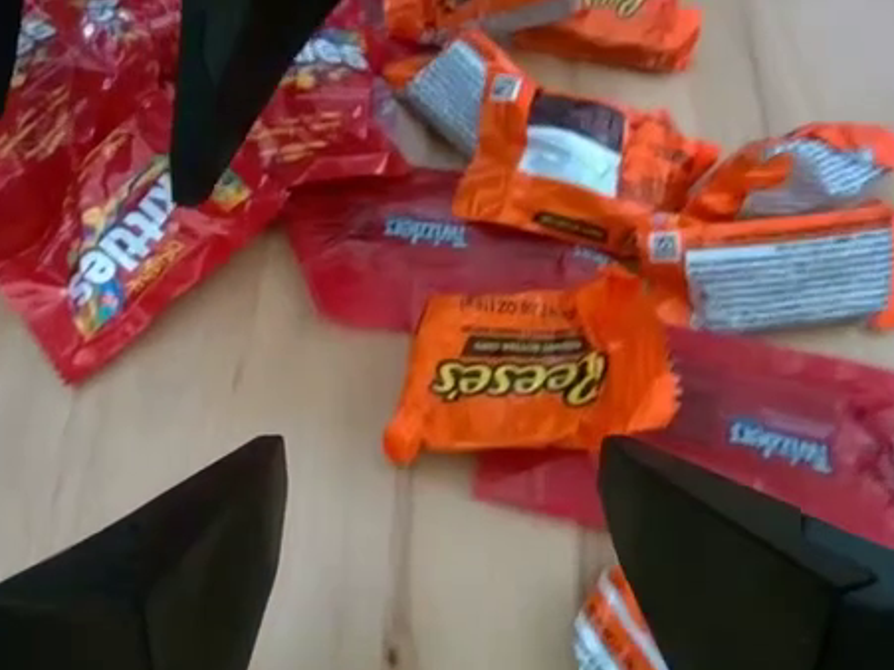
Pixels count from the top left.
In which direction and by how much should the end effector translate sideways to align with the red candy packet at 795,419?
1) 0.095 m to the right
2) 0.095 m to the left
1)

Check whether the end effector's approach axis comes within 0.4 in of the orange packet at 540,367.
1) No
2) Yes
1)

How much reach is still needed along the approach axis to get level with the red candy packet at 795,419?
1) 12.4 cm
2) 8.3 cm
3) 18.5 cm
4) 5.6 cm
4)

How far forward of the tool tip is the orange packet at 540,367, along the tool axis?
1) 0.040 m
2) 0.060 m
2)

